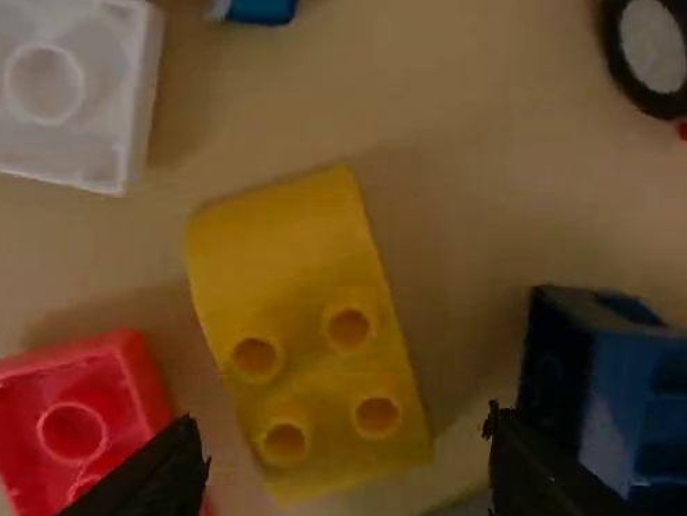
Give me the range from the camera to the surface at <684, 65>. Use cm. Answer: 8.6 centimeters.
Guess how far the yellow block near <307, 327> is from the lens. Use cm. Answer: 9.5 centimeters.
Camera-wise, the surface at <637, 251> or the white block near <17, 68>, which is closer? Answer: The white block near <17, 68>.
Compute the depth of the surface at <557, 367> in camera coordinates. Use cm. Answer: 9.5 centimeters.
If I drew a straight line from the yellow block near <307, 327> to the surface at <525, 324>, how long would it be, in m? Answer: 0.049 meters.
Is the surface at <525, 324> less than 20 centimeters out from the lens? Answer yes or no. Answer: Yes.
